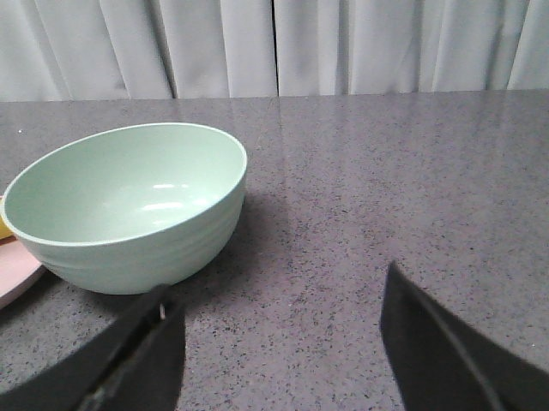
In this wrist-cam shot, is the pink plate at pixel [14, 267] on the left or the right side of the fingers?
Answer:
left
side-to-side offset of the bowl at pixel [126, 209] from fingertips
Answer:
left by 159 mm
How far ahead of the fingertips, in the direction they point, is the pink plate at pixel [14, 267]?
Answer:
about 255 mm
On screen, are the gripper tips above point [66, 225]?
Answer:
no
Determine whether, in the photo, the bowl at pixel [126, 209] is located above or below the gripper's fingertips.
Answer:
above
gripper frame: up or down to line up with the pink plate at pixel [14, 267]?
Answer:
down
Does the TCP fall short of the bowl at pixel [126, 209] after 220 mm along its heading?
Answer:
yes
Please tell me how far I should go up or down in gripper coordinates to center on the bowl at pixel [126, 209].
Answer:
down by 99 mm
